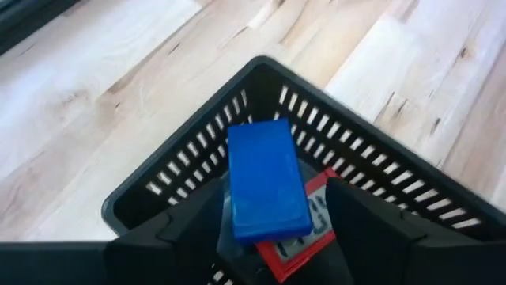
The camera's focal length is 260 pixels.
Moving forward 1 cm, would the gripper's fingertips go farther than the tray at <171, 186>? (yes/no)
No

Taking the flat blue rectangle at <265, 188> as the fixed target, in which direction, right or left, must the tray at <171, 186> travel within the frame?
Right

